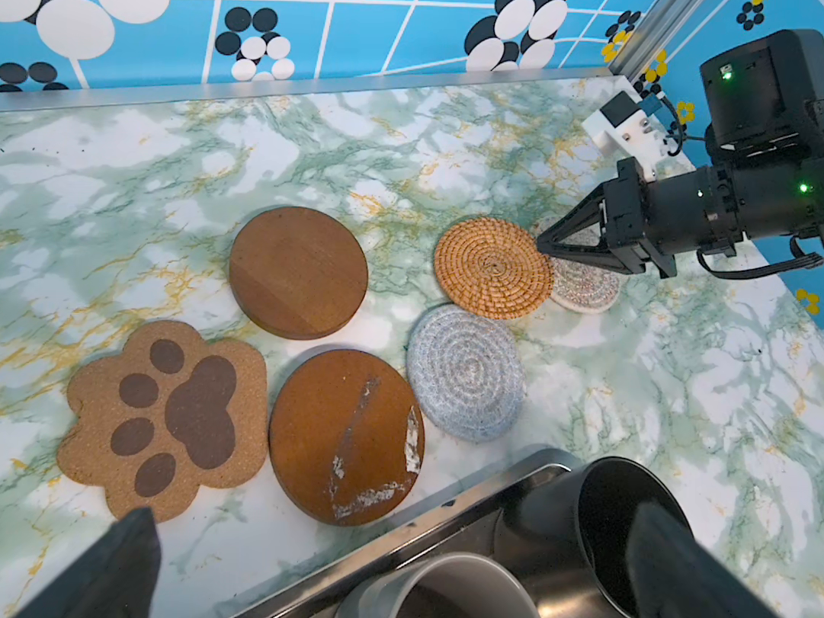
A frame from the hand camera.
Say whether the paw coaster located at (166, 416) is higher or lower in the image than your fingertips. higher
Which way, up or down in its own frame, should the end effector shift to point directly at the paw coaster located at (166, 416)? down
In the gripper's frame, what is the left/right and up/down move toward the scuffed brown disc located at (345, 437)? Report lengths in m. left: 0.028 m / down: 0.182 m
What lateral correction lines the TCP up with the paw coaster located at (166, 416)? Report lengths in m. left: 0.140 m
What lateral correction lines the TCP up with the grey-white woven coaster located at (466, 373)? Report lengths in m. right: 0.065 m
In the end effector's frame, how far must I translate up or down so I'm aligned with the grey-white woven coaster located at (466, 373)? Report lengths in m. down: 0.187 m
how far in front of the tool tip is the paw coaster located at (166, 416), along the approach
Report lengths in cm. 18.3 cm
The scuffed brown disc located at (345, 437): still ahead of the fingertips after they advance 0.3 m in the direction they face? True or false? false
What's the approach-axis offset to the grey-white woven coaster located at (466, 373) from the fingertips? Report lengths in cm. 26.1 cm
